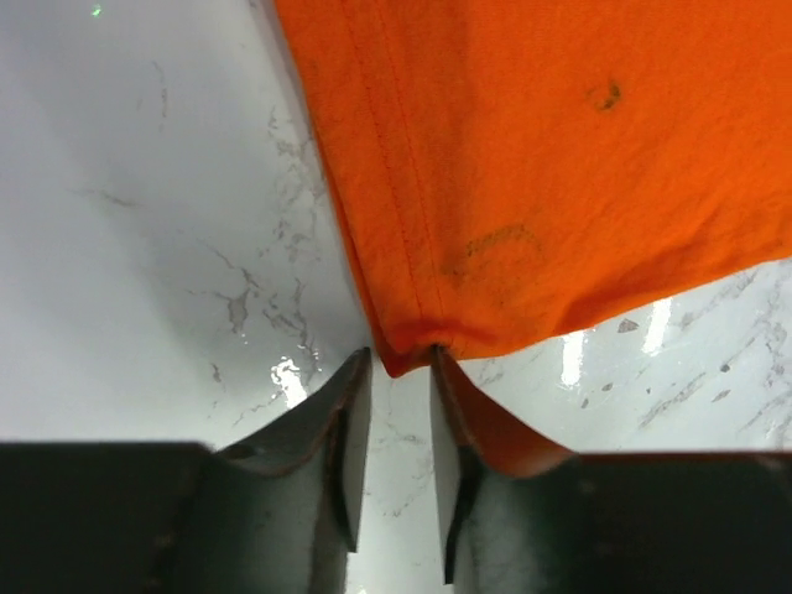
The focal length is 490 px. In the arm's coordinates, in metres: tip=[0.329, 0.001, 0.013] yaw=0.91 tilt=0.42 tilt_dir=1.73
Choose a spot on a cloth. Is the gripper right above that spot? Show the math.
Cloth: at (551, 166)
Spot straight below the gripper: (395, 354)
Gap right in the picture ≈ 0.045 m
Gap up in the picture ≈ 0.055 m
Picture right, in the arm's axes = (cos(yaw), sin(yaw)) = (cos(0.91), sin(0.91)) = (0.614, 0.790)
Picture up, in the arm's axes = (-sin(yaw), cos(yaw)) = (-0.790, 0.614)
Move = gap right · picture right + gap up · picture up = 0.045 · (0.614, 0.790) + 0.055 · (-0.790, 0.614) = (-0.016, 0.069) m
Target = tip + move = (0.329, 0.001) + (-0.016, 0.069) = (0.313, 0.070) m
Length of the move = √((-0.016)² + 0.069²) = 0.071 m
Lined up (within 0.02 m)? 0.071 ≥ 0.02, so no
